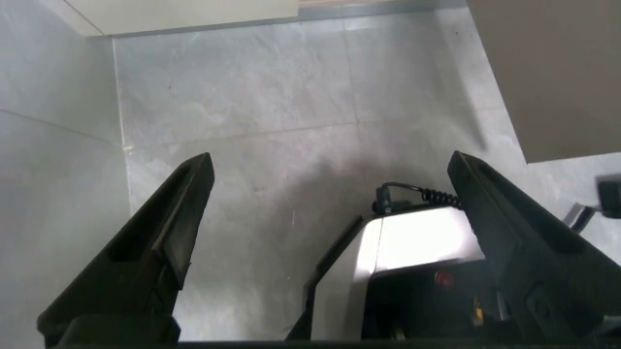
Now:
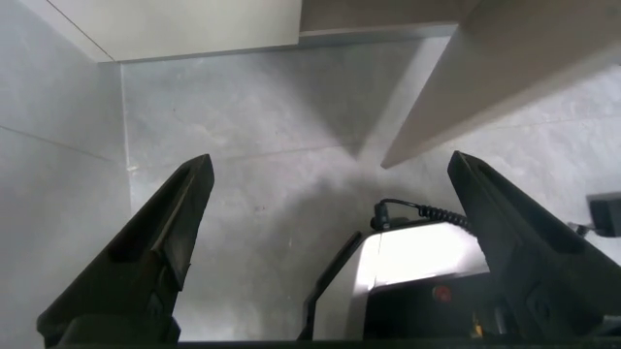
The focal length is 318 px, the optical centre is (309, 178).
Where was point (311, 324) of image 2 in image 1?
[311, 308]
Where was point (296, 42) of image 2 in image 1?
[296, 14]
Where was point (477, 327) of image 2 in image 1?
[478, 310]
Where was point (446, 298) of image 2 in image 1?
[448, 281]
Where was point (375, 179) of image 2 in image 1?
[377, 159]
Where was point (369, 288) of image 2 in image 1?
[369, 273]
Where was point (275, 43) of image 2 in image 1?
[273, 15]
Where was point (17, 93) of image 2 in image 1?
[0, 69]
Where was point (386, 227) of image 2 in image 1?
[388, 211]
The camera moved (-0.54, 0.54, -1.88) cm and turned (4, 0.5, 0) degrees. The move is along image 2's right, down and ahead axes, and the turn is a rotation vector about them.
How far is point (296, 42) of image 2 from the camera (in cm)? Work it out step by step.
Same point in image 1: (296, 14)
Lens distortion: small
Without the rotation = (296, 14) rotated by (-4, -0.5, 0) degrees = (294, 41)
Disparity in x = 294 − 296 = -2 px, too small to triangulate
Depth ≈ 70.3 cm
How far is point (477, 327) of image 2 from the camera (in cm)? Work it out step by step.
Same point in image 1: (478, 310)
Lens distortion: small
Without the rotation = (478, 310) rotated by (-4, -0.5, 0) degrees = (480, 336)
Disparity in y = 336 − 327 = 9 px, too small to triangulate
Depth ≈ 50.4 cm
